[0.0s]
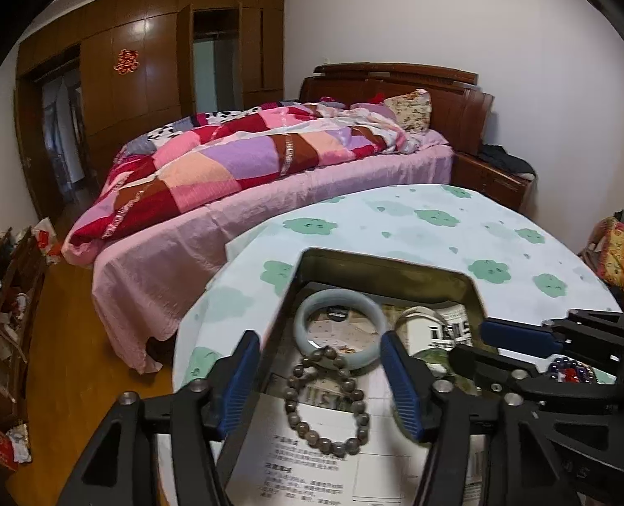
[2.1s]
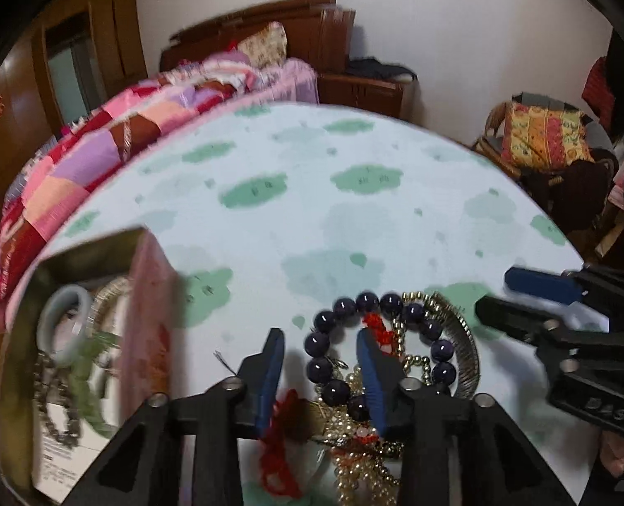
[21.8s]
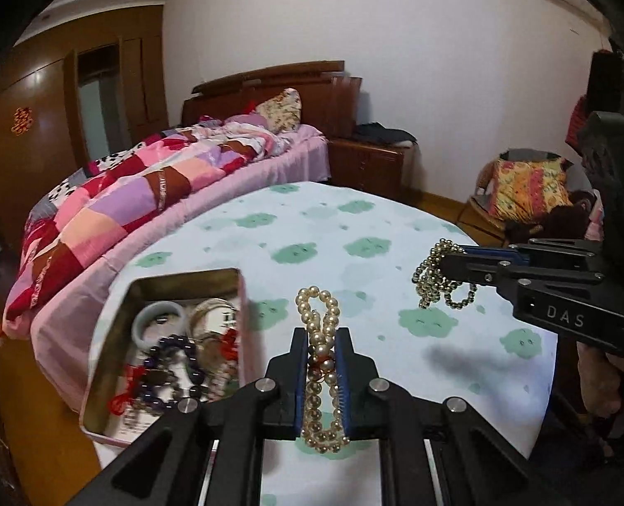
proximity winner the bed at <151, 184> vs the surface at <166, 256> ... The surface at <166, 256>.
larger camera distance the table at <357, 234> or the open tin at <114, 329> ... The table.
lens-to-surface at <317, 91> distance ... 159 cm.
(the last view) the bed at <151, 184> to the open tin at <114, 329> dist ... 83 cm.
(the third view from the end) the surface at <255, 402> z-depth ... 14 cm.
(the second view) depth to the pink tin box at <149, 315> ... 12 cm.
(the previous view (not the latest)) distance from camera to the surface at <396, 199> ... 21 cm.
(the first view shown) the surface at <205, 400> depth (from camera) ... 7 cm.
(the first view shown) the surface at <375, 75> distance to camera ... 180 cm.
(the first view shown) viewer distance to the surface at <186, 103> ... 229 cm.
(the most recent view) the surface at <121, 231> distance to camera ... 69 cm.
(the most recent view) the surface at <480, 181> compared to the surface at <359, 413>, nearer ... The surface at <359, 413>.
